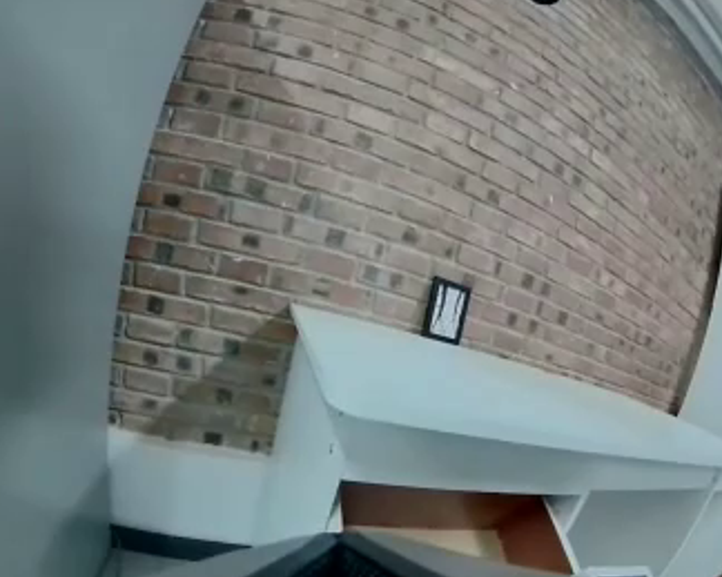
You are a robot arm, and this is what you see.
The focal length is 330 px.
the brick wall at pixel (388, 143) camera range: 804 mm
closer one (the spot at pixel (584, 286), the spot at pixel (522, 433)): the spot at pixel (522, 433)
